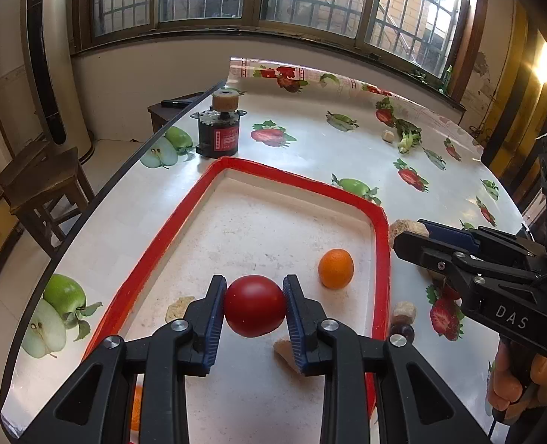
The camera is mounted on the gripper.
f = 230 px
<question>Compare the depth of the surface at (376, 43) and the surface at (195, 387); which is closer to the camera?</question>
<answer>surface at (195, 387)</answer>
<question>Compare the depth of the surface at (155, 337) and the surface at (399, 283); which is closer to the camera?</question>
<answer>surface at (155, 337)</answer>
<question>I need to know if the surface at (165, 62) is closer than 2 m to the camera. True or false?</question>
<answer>True</answer>
